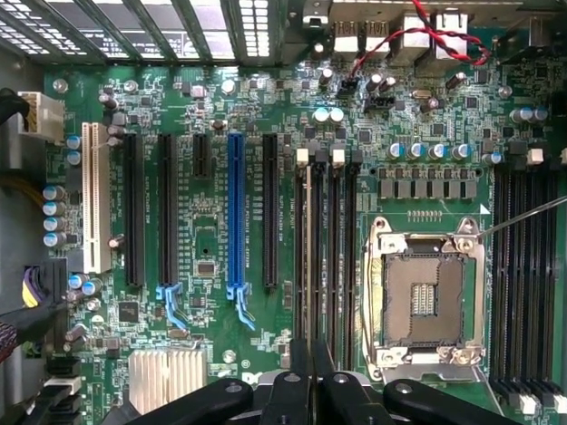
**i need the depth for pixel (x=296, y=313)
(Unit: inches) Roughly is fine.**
approx. 9 in

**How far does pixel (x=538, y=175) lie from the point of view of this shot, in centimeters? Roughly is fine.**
approx. 22 cm

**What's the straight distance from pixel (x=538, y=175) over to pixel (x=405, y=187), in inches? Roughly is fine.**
approx. 3 in

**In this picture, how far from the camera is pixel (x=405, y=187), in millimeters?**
approx. 218 mm

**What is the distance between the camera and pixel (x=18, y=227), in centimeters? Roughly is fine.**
approx. 20 cm

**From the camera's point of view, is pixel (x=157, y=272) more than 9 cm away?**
yes

